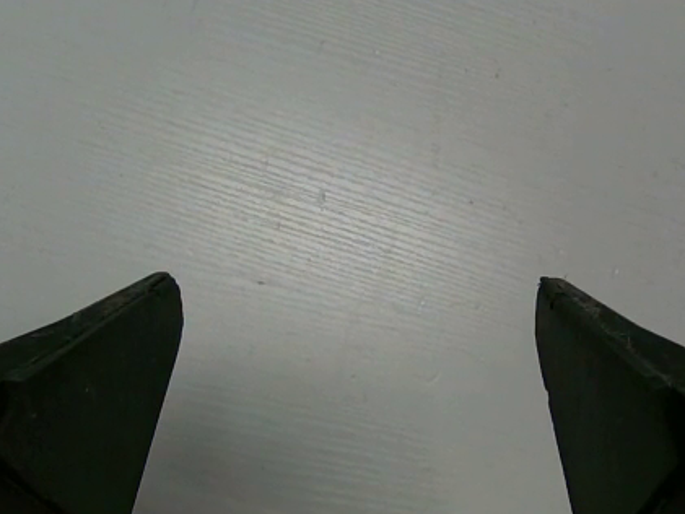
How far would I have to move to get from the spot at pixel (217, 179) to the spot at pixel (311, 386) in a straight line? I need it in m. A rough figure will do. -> 0.11 m
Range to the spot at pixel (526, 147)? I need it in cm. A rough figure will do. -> 34 cm
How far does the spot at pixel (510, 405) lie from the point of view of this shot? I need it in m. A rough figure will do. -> 0.33 m
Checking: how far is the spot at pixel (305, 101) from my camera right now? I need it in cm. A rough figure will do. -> 32 cm
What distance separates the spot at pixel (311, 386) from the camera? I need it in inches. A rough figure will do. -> 12 in
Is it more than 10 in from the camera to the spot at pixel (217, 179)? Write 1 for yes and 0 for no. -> 1
